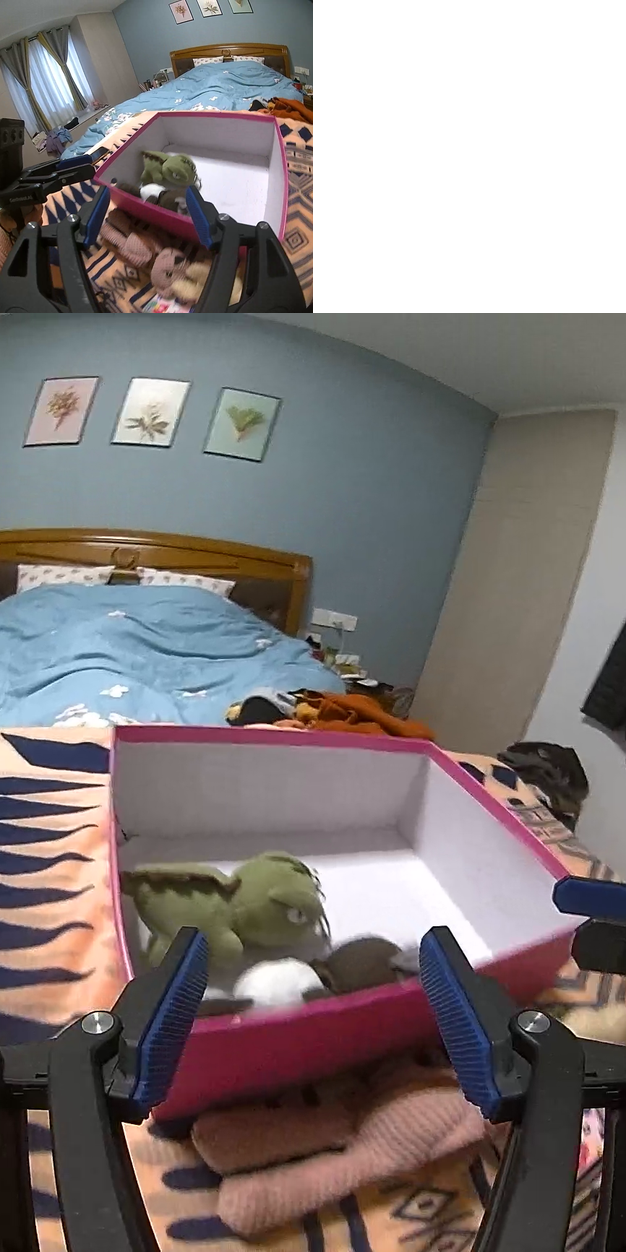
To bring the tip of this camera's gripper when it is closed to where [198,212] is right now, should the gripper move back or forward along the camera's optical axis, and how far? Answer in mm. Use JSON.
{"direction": "back", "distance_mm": 46}

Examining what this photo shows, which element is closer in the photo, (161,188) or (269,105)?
(161,188)

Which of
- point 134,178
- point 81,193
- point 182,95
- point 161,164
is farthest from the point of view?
point 182,95

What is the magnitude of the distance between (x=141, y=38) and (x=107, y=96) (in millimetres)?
1242

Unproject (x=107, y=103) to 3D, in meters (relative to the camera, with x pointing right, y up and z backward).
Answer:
(-0.860, 0.934, -2.387)

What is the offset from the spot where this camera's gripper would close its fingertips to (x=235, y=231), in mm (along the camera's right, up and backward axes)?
(47, -7, 70)

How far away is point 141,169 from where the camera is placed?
0.351 meters

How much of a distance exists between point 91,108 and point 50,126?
2.768ft

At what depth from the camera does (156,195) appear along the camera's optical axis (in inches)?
9.63

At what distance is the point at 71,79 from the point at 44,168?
256.7 cm

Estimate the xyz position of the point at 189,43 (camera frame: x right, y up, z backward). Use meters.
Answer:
(0.524, 1.656, -1.672)

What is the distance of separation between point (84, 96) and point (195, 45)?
2088 millimetres

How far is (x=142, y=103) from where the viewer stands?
48.92 inches

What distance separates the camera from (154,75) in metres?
2.408

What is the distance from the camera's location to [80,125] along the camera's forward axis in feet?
6.661

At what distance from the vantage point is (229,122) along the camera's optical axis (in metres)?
0.283

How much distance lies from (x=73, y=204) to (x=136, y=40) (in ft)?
9.286

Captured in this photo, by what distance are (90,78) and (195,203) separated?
279.9cm

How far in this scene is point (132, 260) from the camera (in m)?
0.161

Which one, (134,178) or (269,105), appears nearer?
(134,178)

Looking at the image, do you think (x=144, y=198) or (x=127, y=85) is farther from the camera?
(x=127, y=85)

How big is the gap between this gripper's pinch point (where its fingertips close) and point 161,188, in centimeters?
13.4

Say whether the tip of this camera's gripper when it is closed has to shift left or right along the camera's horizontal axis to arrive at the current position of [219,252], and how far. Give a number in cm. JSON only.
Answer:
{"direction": "right", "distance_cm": 3.5}

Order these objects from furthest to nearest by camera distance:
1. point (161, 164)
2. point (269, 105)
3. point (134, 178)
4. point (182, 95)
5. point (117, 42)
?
point (117, 42) > point (182, 95) > point (269, 105) > point (134, 178) > point (161, 164)

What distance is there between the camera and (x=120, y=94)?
8.241 ft

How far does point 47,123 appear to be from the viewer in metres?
1.844

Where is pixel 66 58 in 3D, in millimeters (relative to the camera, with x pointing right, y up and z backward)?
(-1495, 1663, -1744)
